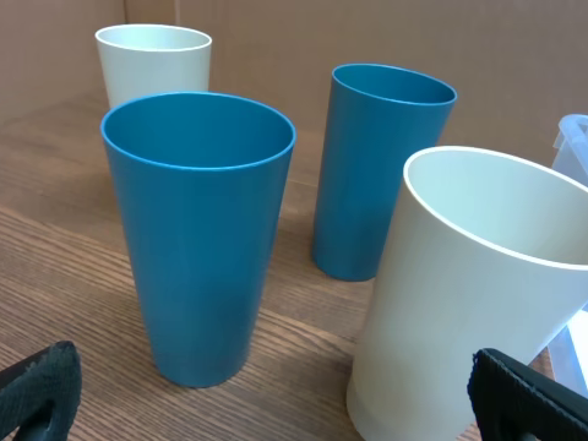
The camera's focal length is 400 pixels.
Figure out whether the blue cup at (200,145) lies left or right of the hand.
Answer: left
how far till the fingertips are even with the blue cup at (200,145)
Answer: around 16.1 centimeters
